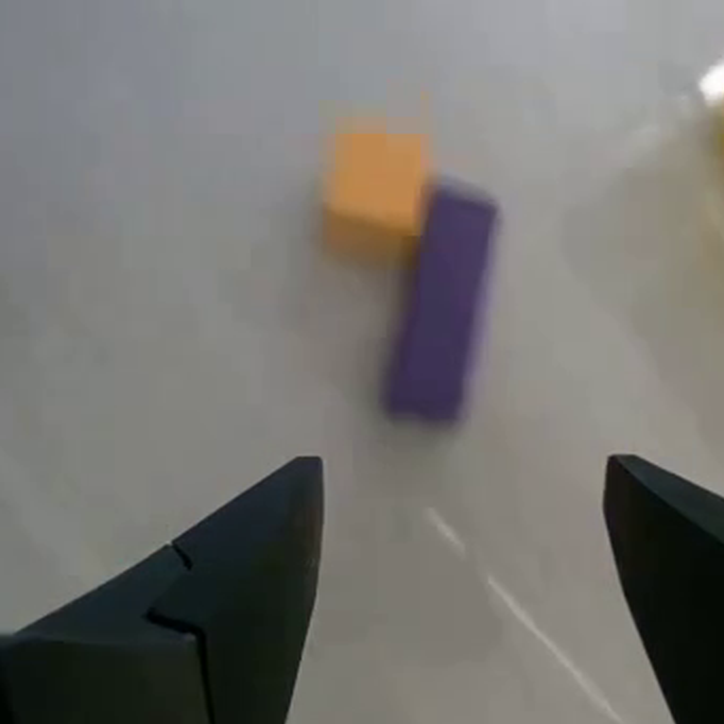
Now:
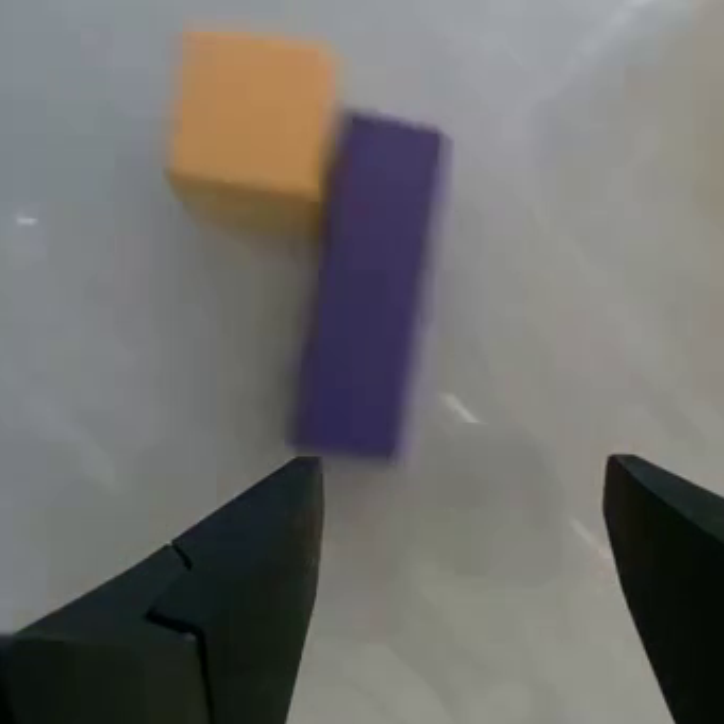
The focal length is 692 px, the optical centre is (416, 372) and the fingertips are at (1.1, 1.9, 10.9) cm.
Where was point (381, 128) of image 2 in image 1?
[458, 196]
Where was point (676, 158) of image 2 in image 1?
[663, 242]
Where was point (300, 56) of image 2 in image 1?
[411, 143]
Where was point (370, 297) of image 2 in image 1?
[446, 304]
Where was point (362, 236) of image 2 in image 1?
[442, 264]
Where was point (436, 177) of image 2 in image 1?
[492, 232]
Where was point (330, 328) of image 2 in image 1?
[417, 322]
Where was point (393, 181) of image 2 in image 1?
[463, 232]
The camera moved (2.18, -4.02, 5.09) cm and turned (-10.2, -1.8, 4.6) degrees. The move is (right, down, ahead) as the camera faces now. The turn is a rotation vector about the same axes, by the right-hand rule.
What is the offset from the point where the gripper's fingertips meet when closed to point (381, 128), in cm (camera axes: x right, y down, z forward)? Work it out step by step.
Same point in image 1: (458, 196)
Lens distortion: small
With the camera's turn undone = (458, 196) rotated by (10.2, 1.8, -4.6) degrees = (463, 53)
Disparity in x = 463 - 381 = 82 px
Pixels from centre = 463 - 416 = 47 px
Depth = (focal length * move right - pixels from centre * move ahead) / disparity = (692 * 2.18 - 47 * 5.09) / 82 = (1508.56 - 239.23) / 82 = 1269.33 / 82 = 15.5 cm
Right of the camera = (x - centre x) * depth / focal length = (381 - 416) * 15.5 / 692 = -0.8 cm
Down from the camera = (y - centre y) * depth / focal length = (128 - 372) * 15.5 / 692 = -5.5 cm
Offset = (right, down, depth) - fingertips = (-0.8, -5.5, 15.5) - (1.1, 1.9, 10.9) = (-1.9, -7.4, 4.6) cm
Is that point where the fingertips would close? no
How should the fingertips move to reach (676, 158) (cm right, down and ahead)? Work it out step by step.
Same point in image 1: (663, 242)
Lens distortion: small
With the camera's turn undone = (663, 242) rotated by (10.2, 1.8, -4.6) degrees = (685, 84)
Disparity in y = 84 - 158 = -74 px
Pixels from centre = 84 - 372 = -288 px
Depth = (focal length * move down - pixels from centre * move ahead) / disparity = (692 * (-4.02) - (-288) * 5.09) / (-74) = (-2781.84 - (-1465.92)) / (-74) = -1315.92 / (-74) = 17.8 cm
Right of the camera = (x - centre x) * depth / focal length = (676 - 416) * 17.8 / 692 = 6.7 cm
Down from the camera = (y - centre y) * depth / focal length = (158 - 372) * 17.8 / 692 = -5.5 cm
Offset = (right, down, depth) - fingertips = (6.7, -5.5, 17.8) - (1.1, 1.9, 10.9) = (5.6, -7.4, 6.9) cm
Is that point where the fingertips would close? no
